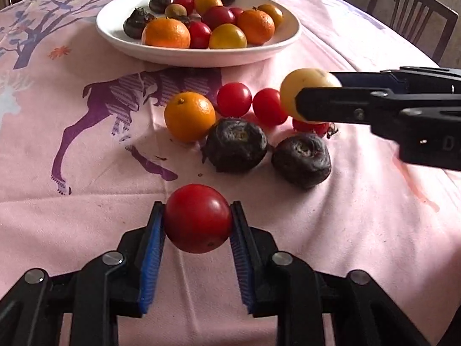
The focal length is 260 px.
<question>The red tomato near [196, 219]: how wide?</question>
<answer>Roughly 1.1 inches.</answer>
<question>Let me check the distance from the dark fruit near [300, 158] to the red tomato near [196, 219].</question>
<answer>~3.6 inches</answer>
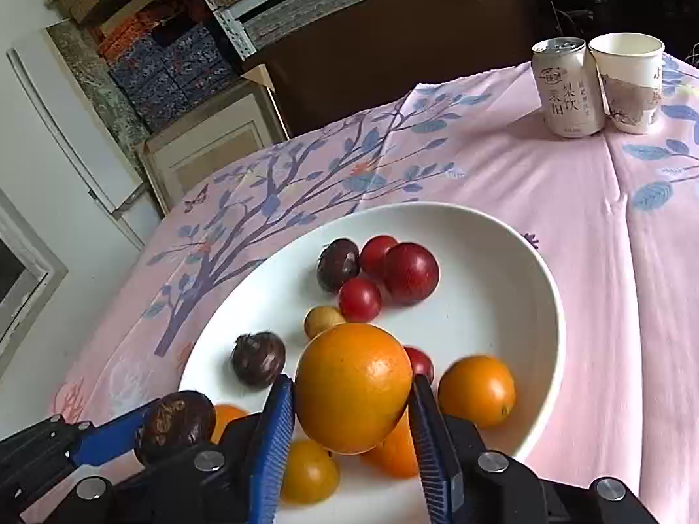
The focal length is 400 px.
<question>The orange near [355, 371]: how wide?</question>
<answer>Roughly 1.3 inches.</answer>
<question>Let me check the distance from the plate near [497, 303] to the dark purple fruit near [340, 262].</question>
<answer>~4.6 inches</answer>
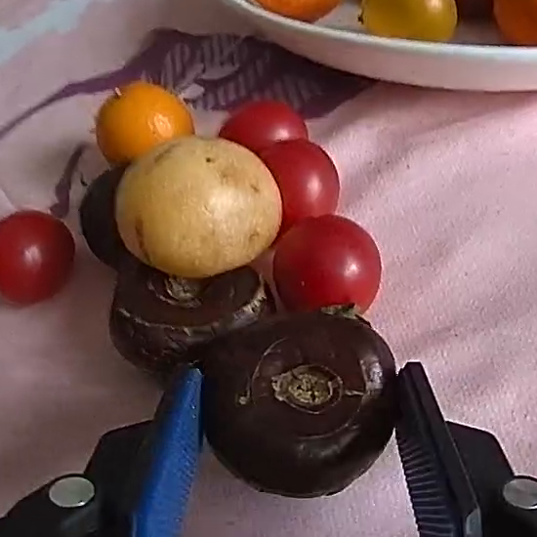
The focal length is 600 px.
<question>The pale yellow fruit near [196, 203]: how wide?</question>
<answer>Roughly 1.6 inches.</answer>
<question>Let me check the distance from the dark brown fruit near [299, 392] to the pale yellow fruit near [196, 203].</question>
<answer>~2.0 inches</answer>
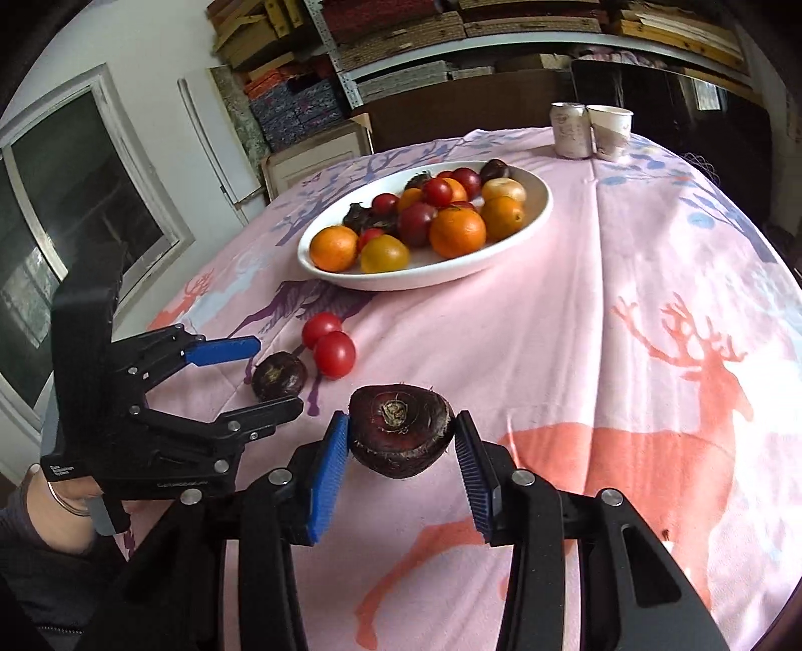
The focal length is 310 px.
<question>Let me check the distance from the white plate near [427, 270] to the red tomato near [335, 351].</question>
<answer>~3.1 inches</answer>
